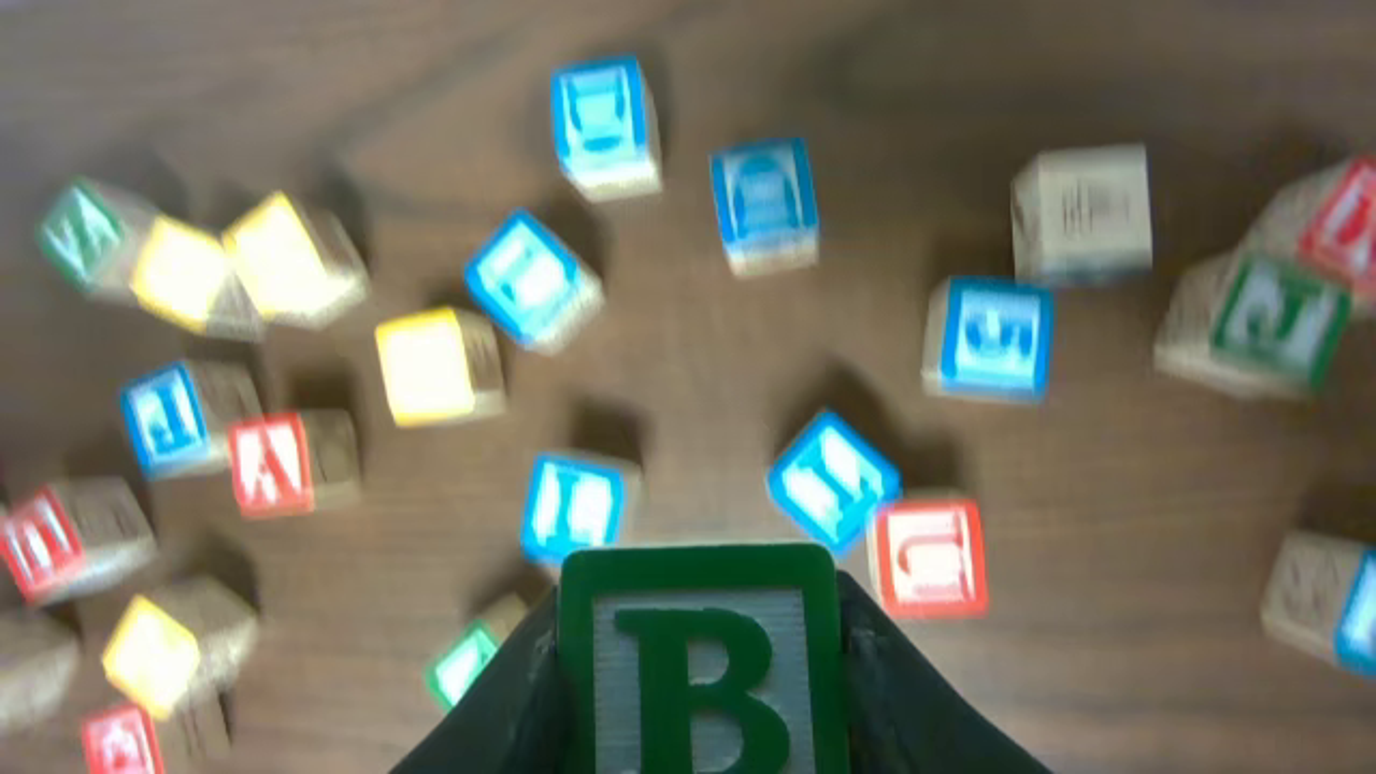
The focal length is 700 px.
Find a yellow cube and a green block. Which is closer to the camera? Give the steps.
Yellow cube: at (437, 345), depth: about 23.2 cm
Green block: at (699, 626), depth: about 7.6 cm
Compare the depths: 7.6 < 23.2
Closer to the camera: green block
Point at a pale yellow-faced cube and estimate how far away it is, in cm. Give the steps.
Location: (293, 254)
Opposite edges: (258, 206), (332, 317)
Span in the image = sqrt((332 - 258)^2 + (317 - 206)^2) = 133 px
Actual span: about 4.7 cm
Distance = focal length * actual span / span in the image = 700 * 4.7 / 133 = 24.7 cm
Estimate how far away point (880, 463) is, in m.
0.21
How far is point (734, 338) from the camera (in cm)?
24.6
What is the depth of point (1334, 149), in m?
0.22
